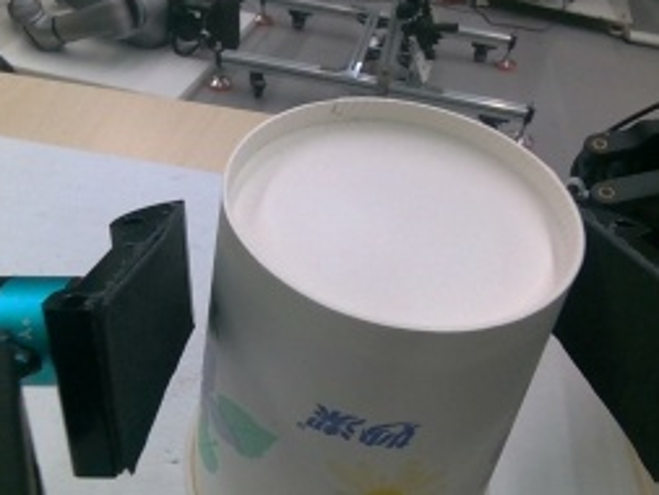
Query: From this vantage point, how far off is the upside-down paper cup located at column 381, row 313? Round it.
Result: Approximately 7 centimeters
Query: In terms of depth, which comes first from the camera: the surface at column 27, row 168 or the surface at column 266, row 261?
Result: The surface at column 266, row 261
Query: What is the distance between the surface at column 597, row 358 and the upside-down paper cup located at column 381, row 313, measured point to point? Round it.
Result: Approximately 5 centimeters
Query: How far is the surface at column 27, row 168 from the surface at column 136, row 149? Round it.
Result: Approximately 7 centimeters
Query: Compute the depth of the surface at column 293, row 303 in camera coordinates. Round it.
Result: Approximately 6 centimeters
Query: Any idea how far the surface at column 266, row 261 is from the surface at column 636, row 342? Round it.
Result: Approximately 6 centimeters
